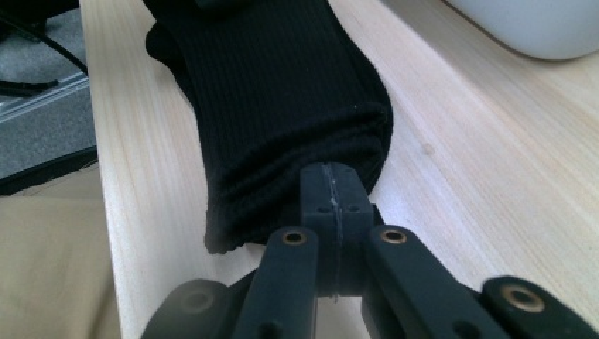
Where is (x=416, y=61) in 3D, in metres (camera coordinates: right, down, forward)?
(0.064, -0.059, 0.167)

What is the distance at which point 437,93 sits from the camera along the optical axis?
0.156 m

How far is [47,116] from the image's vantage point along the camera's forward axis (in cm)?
103.4

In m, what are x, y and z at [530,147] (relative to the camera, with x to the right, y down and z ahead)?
(0.104, -0.010, 0.137)

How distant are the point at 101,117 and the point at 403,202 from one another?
172 millimetres

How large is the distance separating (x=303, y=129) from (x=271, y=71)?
0.045 m

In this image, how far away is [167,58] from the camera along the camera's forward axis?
171mm

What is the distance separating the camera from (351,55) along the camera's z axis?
0.149m

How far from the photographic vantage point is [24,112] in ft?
3.467

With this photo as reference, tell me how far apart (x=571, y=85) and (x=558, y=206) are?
6.7 cm

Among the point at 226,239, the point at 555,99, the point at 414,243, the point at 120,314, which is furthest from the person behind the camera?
the point at 555,99

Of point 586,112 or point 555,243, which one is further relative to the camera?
point 586,112

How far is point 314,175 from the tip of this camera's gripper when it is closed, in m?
0.022

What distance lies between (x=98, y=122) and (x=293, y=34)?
4.81 inches

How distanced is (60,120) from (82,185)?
989 mm

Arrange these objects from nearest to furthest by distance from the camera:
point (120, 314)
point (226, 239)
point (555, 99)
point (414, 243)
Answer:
point (414, 243), point (226, 239), point (120, 314), point (555, 99)

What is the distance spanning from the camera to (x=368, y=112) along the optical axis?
118mm

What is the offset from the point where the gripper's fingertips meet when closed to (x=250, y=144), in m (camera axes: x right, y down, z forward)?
(-0.026, -0.015, 0.000)

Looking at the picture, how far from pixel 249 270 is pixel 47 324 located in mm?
201

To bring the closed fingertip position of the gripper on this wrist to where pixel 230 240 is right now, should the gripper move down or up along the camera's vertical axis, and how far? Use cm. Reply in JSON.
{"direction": "down", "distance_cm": 1.8}

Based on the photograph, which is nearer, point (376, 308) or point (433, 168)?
point (376, 308)

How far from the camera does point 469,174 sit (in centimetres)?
13.5

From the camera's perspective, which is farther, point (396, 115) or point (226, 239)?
point (396, 115)

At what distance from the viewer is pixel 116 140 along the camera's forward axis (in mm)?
168

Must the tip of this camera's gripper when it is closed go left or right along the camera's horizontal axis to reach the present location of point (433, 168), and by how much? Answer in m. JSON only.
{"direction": "right", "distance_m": 0.052}

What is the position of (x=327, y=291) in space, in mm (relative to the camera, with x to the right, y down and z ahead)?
(7, 30, 76)

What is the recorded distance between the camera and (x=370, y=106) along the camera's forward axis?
119 mm
